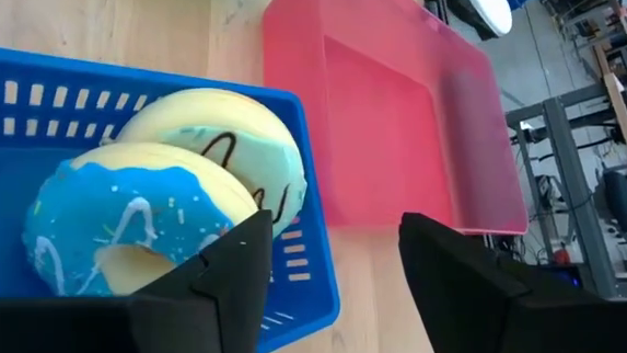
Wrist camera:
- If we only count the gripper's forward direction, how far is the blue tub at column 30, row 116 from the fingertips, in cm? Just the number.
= 4
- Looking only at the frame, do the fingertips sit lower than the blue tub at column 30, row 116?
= yes
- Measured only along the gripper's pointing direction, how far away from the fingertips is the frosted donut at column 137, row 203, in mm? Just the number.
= 7
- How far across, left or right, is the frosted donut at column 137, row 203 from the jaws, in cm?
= 6 left
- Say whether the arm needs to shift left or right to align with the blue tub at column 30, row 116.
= left
